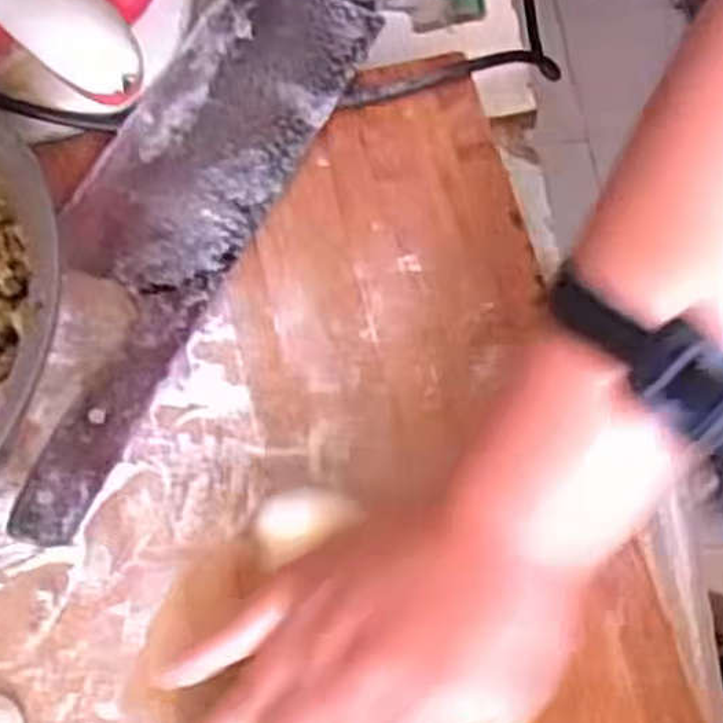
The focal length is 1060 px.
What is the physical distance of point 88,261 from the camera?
50.0 cm

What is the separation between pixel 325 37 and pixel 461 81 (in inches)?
2.97

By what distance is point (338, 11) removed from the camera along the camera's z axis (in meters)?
0.557

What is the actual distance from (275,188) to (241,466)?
0.456ft

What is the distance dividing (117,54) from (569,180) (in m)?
1.349

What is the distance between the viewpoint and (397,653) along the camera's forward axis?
1.141 feet

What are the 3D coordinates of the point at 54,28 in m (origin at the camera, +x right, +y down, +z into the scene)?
(-0.114, -0.124, 0.402)

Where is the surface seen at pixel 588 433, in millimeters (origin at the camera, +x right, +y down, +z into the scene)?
(72, 23, 334)

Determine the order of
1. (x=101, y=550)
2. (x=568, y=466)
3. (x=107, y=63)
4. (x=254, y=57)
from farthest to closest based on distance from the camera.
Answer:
(x=254, y=57), (x=101, y=550), (x=107, y=63), (x=568, y=466)

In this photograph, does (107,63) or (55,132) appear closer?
(107,63)

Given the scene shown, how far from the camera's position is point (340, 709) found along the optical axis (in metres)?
0.349

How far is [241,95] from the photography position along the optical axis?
1.767ft

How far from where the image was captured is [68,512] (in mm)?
433

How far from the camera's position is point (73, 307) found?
0.494 m

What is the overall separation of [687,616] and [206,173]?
30.0 cm

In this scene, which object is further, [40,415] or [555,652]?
[40,415]

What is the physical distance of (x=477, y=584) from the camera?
346mm

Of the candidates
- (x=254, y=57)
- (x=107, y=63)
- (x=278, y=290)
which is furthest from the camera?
(x=254, y=57)

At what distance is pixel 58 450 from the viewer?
44.4cm

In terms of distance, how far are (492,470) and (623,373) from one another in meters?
0.053

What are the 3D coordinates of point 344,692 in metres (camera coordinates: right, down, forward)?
(-0.006, 0.110, 0.350)

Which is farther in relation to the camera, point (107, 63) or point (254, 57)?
point (254, 57)

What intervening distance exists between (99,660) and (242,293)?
17.4 cm
